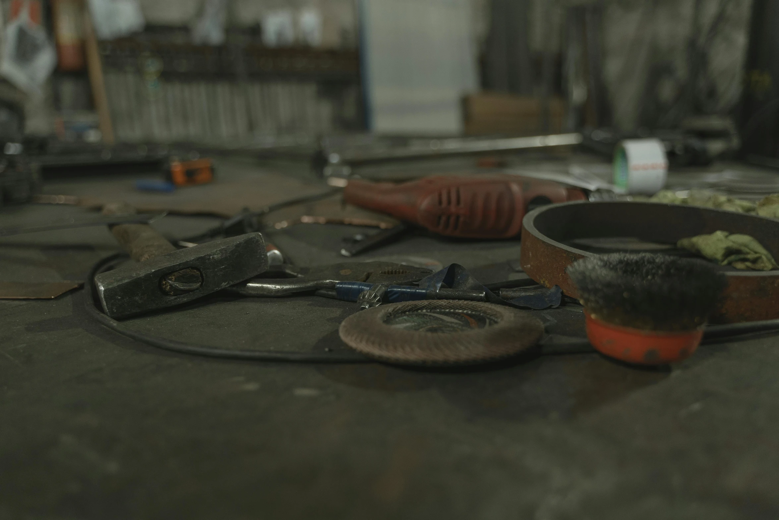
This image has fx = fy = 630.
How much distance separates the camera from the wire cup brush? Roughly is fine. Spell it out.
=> thirty-five centimetres
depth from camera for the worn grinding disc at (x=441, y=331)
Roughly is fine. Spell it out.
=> forty centimetres
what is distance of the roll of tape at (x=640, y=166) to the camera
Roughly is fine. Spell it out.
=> eighty-one centimetres
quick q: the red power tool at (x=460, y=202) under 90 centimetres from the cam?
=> yep
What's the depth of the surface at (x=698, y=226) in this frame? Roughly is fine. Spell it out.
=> sixty centimetres
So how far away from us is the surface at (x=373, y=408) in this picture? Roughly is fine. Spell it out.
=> thirty-five centimetres
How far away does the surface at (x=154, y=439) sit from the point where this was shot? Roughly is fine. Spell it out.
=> thirty-three centimetres
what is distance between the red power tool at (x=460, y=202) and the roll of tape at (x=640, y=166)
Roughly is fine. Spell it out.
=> thirty-two centimetres
